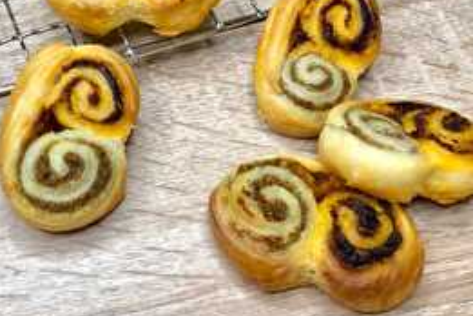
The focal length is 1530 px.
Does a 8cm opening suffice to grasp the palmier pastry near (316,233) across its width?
yep
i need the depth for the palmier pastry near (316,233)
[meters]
Looking through the camera, the palmier pastry near (316,233) is about 0.426m away.
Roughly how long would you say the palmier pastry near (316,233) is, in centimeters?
Judging from the image, the palmier pastry near (316,233) is about 6.2cm long.
